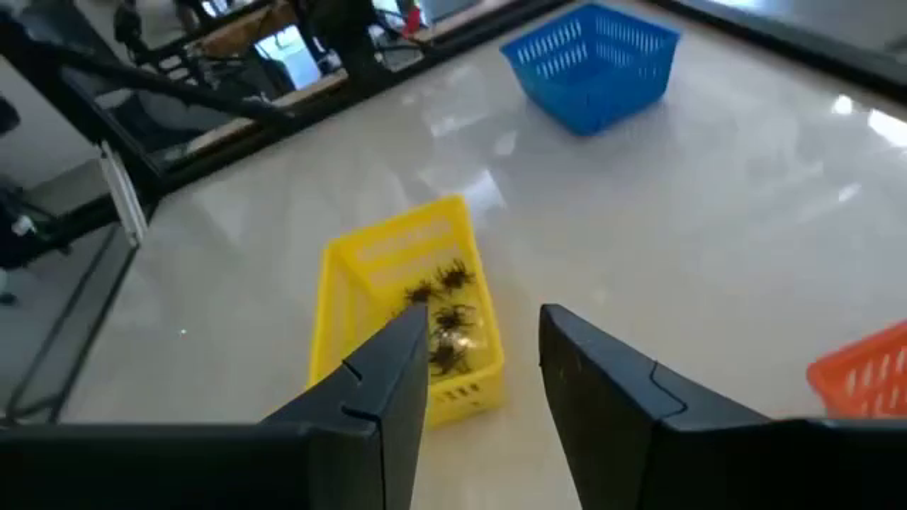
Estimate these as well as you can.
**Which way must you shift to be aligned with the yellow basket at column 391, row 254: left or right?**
left

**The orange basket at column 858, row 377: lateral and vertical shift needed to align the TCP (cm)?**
14.9 right; 5.3 down

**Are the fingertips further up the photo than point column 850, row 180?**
no

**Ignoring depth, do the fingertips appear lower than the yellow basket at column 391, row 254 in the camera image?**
yes

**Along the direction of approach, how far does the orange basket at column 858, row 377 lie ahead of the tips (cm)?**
5.4

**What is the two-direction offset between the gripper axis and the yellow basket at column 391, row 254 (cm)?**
5.6 left; 7.0 down

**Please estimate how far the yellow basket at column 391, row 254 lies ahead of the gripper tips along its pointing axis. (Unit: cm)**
23.5

